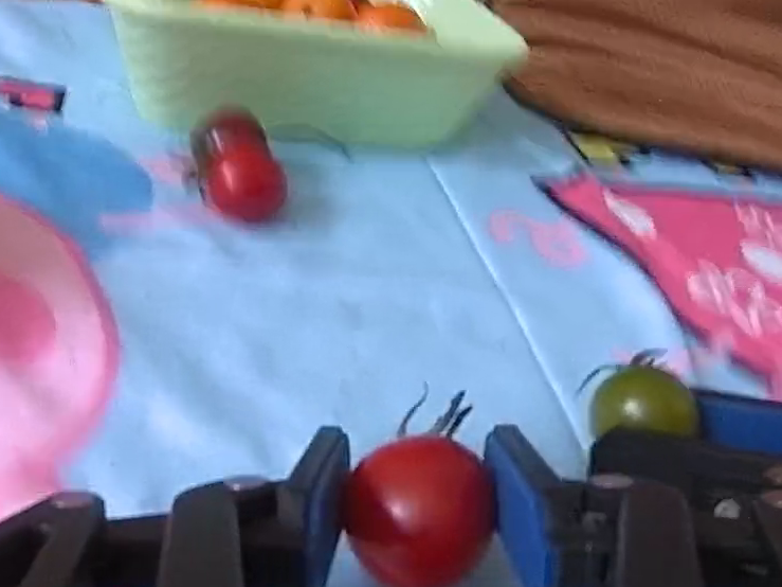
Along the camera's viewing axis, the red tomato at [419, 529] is 13.0 cm out.
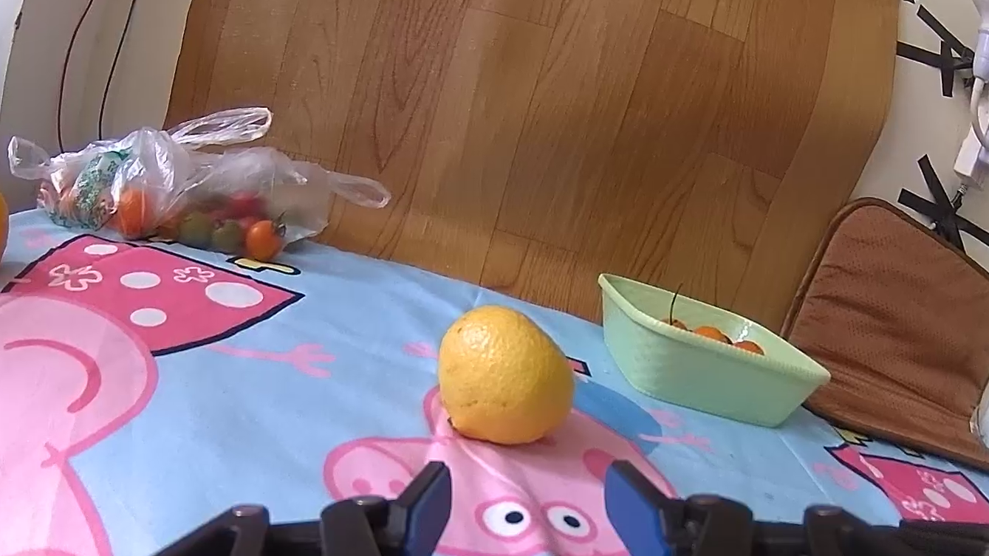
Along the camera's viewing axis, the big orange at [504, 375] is 23.1 cm out.
